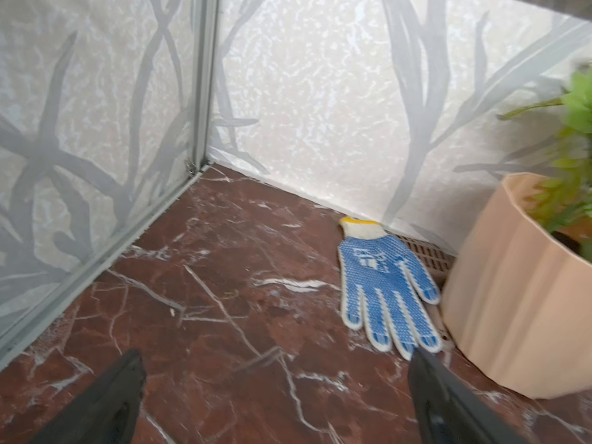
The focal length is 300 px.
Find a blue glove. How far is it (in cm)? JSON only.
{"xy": [385, 292], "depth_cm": 41.6}
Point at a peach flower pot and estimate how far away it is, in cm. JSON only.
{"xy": [542, 306], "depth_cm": 27.9}
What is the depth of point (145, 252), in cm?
38.3
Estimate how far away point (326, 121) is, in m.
0.520
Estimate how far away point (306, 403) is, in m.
0.291
